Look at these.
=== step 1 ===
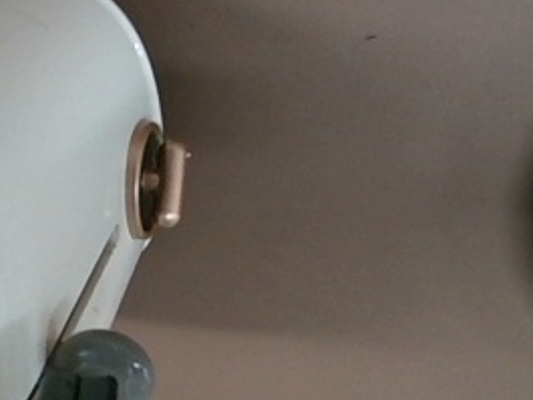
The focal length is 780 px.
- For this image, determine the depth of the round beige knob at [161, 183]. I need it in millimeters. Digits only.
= 256
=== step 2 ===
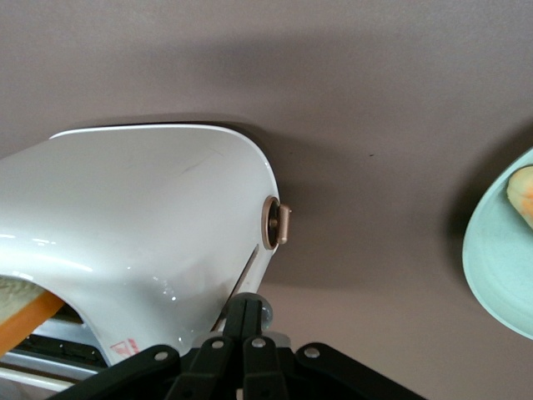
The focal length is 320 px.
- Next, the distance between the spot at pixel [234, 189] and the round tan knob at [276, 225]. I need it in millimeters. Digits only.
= 55
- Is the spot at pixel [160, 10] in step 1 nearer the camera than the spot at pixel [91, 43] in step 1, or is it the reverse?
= spot at pixel [91, 43] in step 1
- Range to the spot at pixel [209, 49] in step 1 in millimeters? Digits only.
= 275
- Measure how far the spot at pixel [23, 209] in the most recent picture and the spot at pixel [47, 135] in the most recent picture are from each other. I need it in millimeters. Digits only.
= 193
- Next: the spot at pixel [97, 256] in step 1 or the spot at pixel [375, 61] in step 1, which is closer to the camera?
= spot at pixel [97, 256] in step 1
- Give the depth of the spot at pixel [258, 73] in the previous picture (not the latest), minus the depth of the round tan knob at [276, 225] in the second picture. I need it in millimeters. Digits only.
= 40
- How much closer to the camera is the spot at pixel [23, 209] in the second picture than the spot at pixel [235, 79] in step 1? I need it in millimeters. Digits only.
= 123
